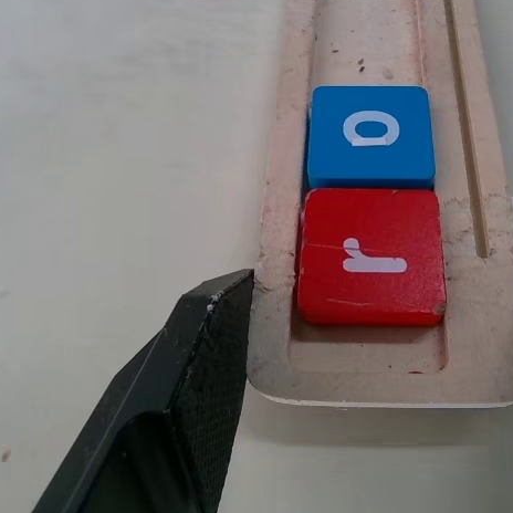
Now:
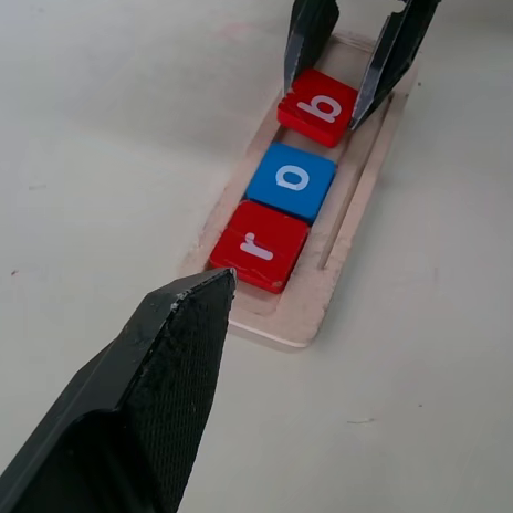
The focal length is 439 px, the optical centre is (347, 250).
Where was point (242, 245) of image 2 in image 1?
[347, 264]
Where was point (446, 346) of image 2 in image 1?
out of view
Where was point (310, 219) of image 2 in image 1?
[430, 182]
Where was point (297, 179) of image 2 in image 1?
[381, 128]
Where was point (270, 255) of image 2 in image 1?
[402, 264]
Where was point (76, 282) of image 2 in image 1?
hidden
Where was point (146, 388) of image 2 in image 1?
on the gripper
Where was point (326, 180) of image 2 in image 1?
[425, 117]
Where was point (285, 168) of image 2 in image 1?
[353, 118]
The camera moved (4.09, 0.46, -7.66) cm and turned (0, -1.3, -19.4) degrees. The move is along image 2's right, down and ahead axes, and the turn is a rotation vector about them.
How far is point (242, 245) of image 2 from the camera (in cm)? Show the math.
In image 1: (347, 264)
Lens distortion: small
Without the rotation = (347, 264) rotated by (0, 1.3, 19.4) degrees = (352, 265)
Parallax in x = 352 - 242 = 110 px
Pixels from centre = 352 - 347 = 5 px
Depth = (focal length * move right - pixels from centre * move ahead) / parallax = (439 * 4.09 - 5 * (-7.66)) / 110 = (1795.51 - (-38.3)) / 110 = 1833.81 / 110 = 16.7 cm
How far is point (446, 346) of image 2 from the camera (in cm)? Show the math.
In image 1: out of view, so can't triangulate
Depth ≈ 16.9 cm
